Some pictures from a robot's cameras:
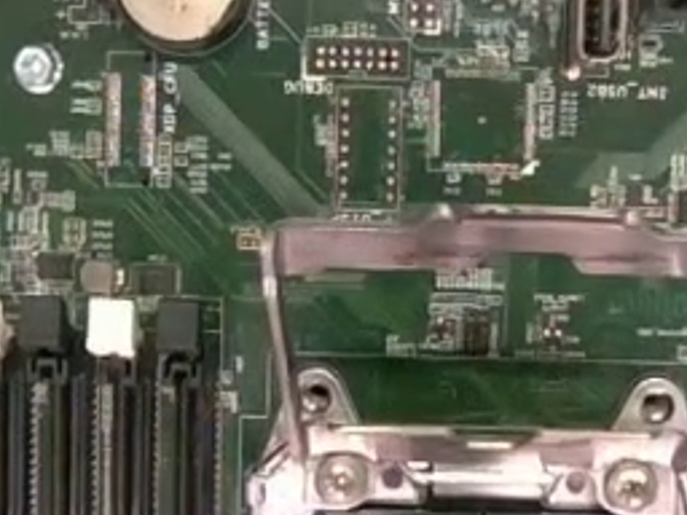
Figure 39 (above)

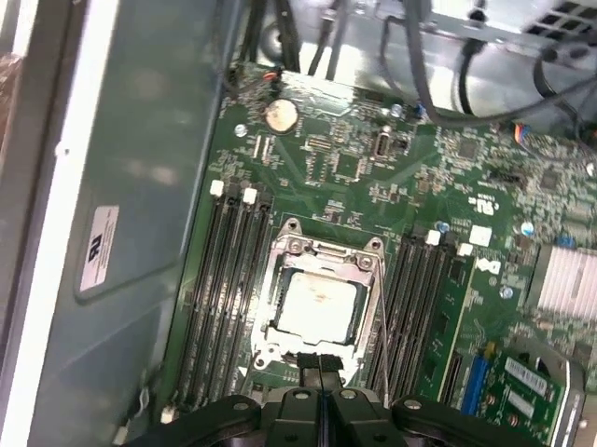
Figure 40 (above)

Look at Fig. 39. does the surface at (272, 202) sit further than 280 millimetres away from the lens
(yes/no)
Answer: no
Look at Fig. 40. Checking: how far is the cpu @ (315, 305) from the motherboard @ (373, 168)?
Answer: It comes to 98 millimetres.
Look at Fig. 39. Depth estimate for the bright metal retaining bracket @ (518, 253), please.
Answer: Maybe 174 millimetres.
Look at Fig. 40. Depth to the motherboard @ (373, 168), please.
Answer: Approximately 243 millimetres.
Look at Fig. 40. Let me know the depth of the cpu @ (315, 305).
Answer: Approximately 239 millimetres.
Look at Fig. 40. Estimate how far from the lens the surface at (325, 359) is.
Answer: That's 152 millimetres.
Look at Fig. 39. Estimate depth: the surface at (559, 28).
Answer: Its depth is about 172 millimetres.
